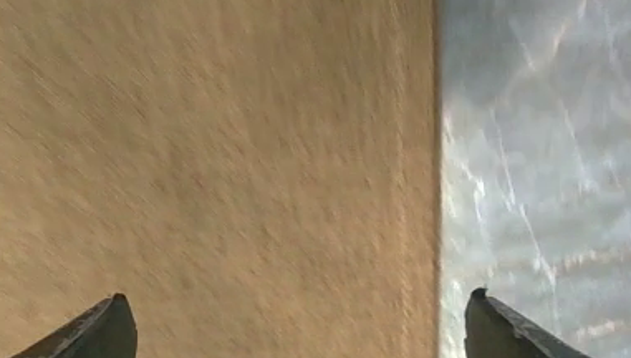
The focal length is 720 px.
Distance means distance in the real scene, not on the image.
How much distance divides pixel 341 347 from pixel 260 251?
0.043 m

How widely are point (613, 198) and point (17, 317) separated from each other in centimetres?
18.5

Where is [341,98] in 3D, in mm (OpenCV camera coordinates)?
(7, -21, 190)

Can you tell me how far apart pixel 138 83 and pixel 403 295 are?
0.323ft

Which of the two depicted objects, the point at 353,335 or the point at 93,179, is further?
the point at 353,335

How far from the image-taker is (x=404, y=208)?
0.666 ft

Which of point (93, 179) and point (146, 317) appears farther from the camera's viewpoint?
point (146, 317)

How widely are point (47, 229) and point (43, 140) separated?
0.029m

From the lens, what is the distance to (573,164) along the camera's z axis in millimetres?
195

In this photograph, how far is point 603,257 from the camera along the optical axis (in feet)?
0.680

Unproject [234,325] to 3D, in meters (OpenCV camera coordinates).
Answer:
(-0.026, 0.047, 0.224)

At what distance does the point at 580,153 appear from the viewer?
0.636 ft

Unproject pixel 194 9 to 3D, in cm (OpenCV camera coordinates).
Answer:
(-3.0, -4.2, 18.1)

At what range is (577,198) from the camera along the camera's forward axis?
0.654 feet

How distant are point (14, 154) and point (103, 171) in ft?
0.083

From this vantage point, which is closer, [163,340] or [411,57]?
[411,57]

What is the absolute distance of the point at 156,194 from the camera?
20.4 cm

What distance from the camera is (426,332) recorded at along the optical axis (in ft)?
0.728

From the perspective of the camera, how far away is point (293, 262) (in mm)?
213

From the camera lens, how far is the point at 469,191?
20.0 centimetres

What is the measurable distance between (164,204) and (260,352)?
0.059m
